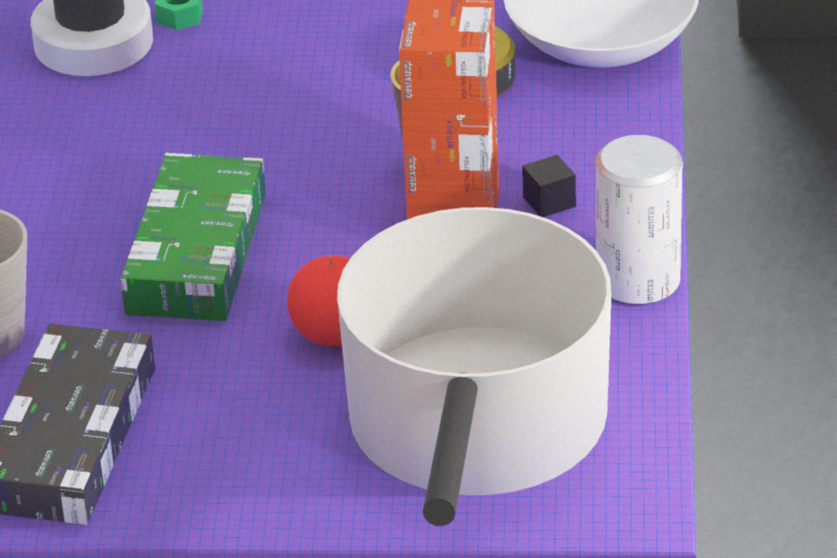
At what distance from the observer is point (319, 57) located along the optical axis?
9.147ft

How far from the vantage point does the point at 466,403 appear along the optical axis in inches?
87.71

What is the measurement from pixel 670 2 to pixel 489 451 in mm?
638

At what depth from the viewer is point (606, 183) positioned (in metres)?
2.437

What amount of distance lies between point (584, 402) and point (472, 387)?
0.110 m

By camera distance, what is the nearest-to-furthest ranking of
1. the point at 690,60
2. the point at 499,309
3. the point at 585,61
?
the point at 499,309 < the point at 585,61 < the point at 690,60

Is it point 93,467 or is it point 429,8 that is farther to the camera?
point 429,8

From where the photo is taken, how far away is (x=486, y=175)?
98.99 inches

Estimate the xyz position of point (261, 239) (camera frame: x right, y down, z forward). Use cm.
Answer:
(-12.7, -3.2, 258.4)

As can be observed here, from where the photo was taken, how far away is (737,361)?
3764 mm

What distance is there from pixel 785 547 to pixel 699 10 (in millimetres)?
1076

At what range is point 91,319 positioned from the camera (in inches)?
98.81

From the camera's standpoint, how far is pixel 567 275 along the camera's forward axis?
7.909 feet

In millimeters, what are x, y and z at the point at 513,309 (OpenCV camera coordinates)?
(73, 23, 2462)

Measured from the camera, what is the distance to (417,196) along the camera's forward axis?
2534mm

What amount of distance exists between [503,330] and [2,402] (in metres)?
0.388

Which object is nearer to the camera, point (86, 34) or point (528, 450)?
point (528, 450)
